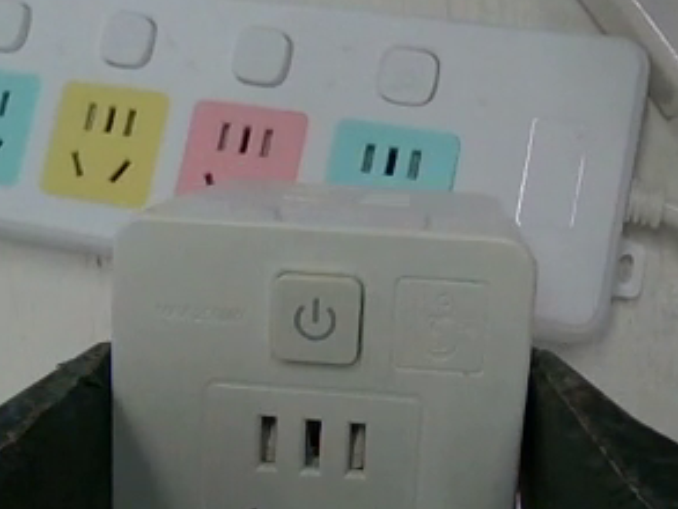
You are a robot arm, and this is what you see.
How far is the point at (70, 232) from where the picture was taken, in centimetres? That's 26.1 cm.
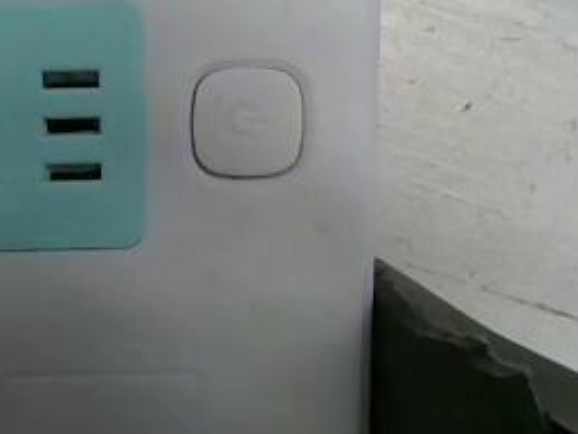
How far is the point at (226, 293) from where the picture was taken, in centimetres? That's 12.4 cm.
